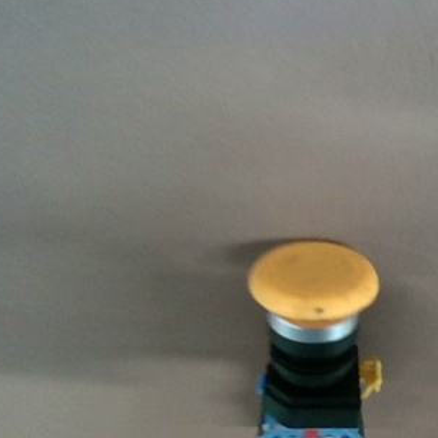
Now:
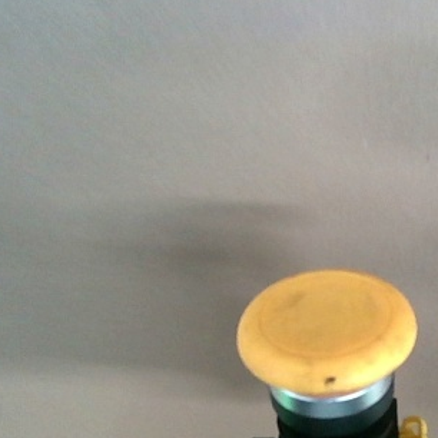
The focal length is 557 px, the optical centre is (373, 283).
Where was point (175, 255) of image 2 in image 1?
[138, 193]
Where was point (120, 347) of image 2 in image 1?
[86, 304]
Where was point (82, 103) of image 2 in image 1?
[3, 4]
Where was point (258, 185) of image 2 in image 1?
[229, 102]
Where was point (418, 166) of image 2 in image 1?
[420, 71]
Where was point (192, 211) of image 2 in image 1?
[153, 138]
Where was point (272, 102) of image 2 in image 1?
out of view
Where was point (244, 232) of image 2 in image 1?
[217, 161]
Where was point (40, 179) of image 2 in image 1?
out of view
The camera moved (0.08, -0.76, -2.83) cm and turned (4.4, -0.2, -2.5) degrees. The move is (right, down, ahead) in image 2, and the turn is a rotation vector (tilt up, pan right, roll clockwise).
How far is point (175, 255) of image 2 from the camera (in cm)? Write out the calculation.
Same point in image 1: (138, 193)
Lens distortion: small
Without the rotation = (138, 193) rotated by (-4.4, 0.2, 2.5) degrees = (146, 227)
Parallax in x = 146 - 175 = -29 px
Pixels from centre = 146 - 373 = -227 px
Depth = (focal length * move right - pixels from centre * move ahead) / parallax = (557 * 0.08 - (-227) * (-2.83)) / (-29) = (44.56 - 642.41) / (-29) = -597.85 / (-29) = 20.6 cm
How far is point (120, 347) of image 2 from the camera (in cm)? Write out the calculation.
Same point in image 1: (86, 304)
Lens distortion: small
Without the rotation = (86, 304) rotated by (-4.4, 0.2, 2.5) degrees = (85, 334)
Parallax in x = 85 - 120 = -35 px
Pixels from centre = 85 - 373 = -288 px
Depth = (focal length * move right - pixels from centre * move ahead) / parallax = (557 * 0.08 - (-288) * (-2.83)) / (-35) = (44.56 - 815.04) / (-35) = -770.48 / (-35) = 22.0 cm
